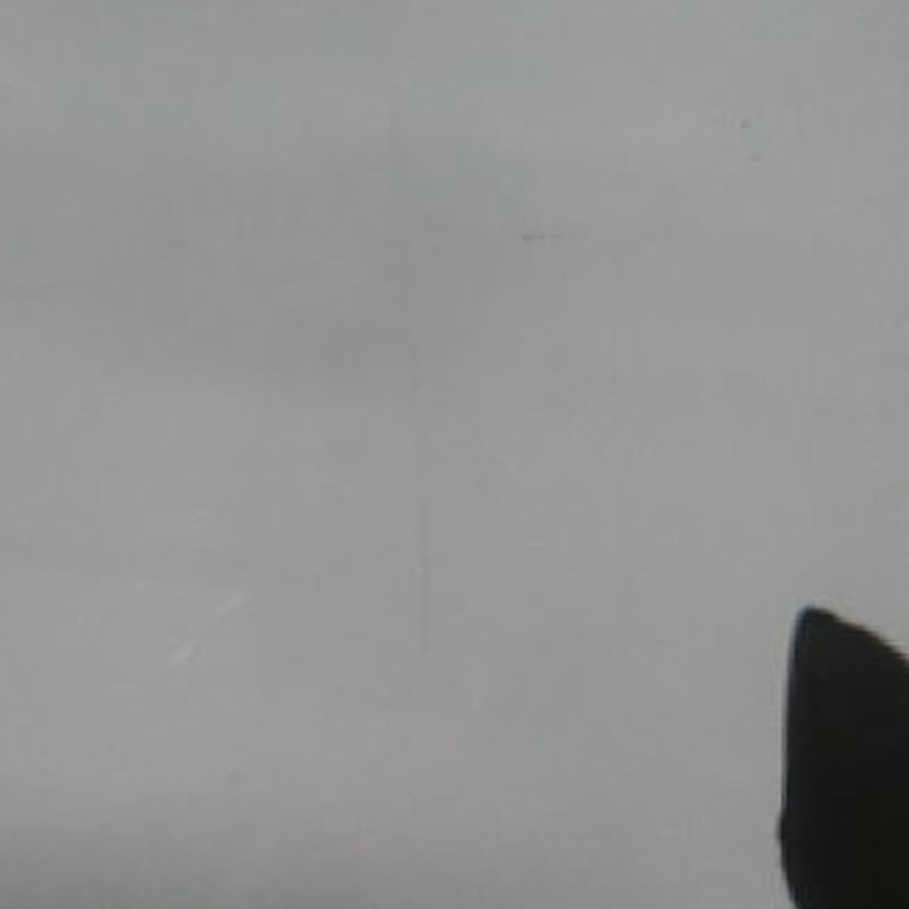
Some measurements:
How much more forward travel do the fingers need to be level with the whiteboard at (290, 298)?
A) 22.7 cm
B) 12.7 cm
A
The whiteboard left of the gripper?
A) No
B) Yes
B
